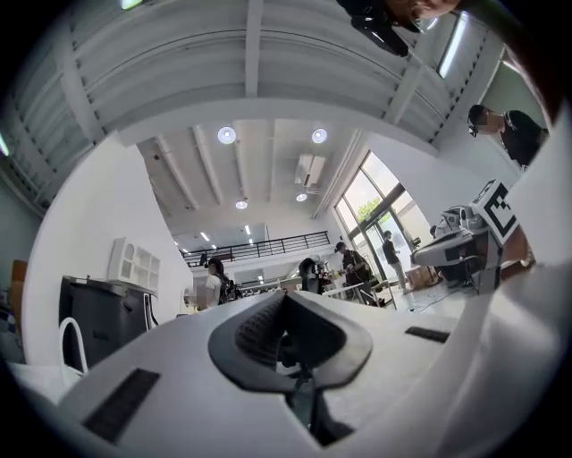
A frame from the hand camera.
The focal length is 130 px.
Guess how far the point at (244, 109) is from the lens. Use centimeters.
97.1 centimeters
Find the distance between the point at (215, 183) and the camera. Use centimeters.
580.6 centimeters
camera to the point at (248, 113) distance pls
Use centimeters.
101.1 centimeters
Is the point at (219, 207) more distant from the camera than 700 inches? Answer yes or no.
no
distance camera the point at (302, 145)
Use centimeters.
488.5 centimeters
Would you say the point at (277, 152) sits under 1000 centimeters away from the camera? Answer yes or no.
yes
